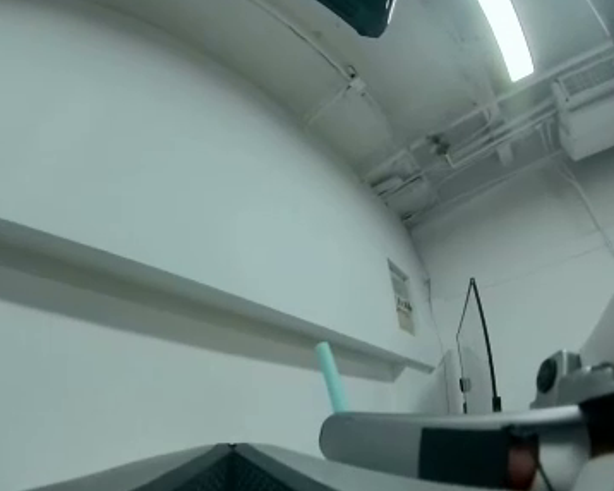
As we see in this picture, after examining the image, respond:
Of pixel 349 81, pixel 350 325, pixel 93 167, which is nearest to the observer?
pixel 93 167

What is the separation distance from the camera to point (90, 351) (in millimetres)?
474

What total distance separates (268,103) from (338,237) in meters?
1.02

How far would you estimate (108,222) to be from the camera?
546mm

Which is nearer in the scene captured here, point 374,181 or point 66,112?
point 66,112

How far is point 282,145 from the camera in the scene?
60.38 inches

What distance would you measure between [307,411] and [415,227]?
2.46 m

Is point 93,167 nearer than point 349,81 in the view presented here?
Yes

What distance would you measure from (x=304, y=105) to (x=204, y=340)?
1.80 meters

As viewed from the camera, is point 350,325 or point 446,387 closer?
point 350,325

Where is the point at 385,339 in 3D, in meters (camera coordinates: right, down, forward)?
(0.464, 0.509, 1.460)

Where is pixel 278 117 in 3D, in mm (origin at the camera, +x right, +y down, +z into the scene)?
(-149, -850, 1718)

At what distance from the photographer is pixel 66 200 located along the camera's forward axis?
47.8cm

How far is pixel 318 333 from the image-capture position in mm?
1144

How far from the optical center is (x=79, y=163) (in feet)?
1.81

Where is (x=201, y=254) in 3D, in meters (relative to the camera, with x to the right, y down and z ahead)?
(-0.309, 0.020, 0.733)

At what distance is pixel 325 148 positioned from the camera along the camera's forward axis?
6.788 ft

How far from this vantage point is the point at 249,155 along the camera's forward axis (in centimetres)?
121.2

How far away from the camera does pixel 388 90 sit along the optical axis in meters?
1.85

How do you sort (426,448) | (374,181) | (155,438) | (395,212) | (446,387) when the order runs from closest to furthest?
(426,448)
(155,438)
(446,387)
(374,181)
(395,212)

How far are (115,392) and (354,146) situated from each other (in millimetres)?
2313

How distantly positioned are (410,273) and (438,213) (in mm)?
873
